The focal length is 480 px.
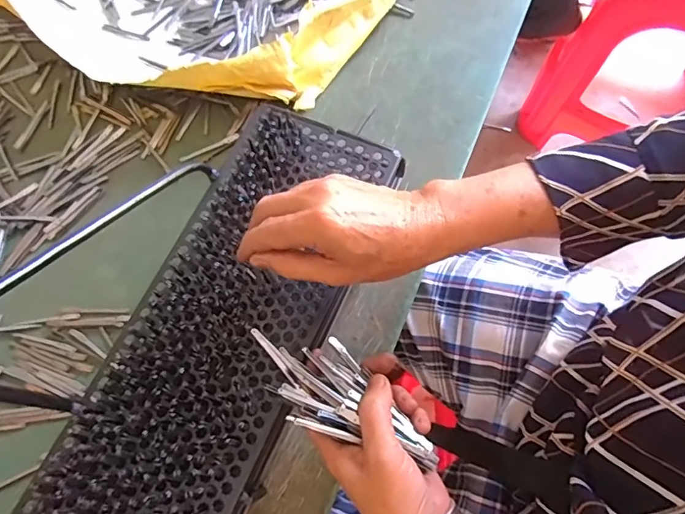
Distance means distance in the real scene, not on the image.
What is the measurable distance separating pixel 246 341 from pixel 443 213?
17.7 centimetres

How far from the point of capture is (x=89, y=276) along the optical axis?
468 mm

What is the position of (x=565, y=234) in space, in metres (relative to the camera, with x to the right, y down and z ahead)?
(0.148, -0.015, 0.316)

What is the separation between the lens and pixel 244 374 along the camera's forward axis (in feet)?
1.168

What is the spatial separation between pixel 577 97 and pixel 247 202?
96.0 cm

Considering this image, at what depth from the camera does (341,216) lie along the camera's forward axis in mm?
277

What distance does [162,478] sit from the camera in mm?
325

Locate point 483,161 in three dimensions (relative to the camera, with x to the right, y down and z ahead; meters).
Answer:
(0.351, -0.237, 1.185)

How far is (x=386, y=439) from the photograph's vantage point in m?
0.306

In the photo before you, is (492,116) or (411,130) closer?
(411,130)

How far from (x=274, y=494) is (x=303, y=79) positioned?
408mm

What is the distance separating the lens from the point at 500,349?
446 mm

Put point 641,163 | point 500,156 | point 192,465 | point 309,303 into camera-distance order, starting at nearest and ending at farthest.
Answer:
point 641,163
point 192,465
point 309,303
point 500,156

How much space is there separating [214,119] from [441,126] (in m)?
0.249

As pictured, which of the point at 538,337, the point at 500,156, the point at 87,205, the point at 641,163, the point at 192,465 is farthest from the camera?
the point at 500,156

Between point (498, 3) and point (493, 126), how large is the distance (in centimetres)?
69.9

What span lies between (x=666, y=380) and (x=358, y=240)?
19.0cm

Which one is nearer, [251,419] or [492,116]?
[251,419]

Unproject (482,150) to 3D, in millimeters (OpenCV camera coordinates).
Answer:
(350, -265, 1188)

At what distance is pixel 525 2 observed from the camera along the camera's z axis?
574 millimetres

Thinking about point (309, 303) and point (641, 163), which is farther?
point (309, 303)

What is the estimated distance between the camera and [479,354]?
1.489 feet

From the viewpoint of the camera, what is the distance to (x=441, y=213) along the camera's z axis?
0.979 feet
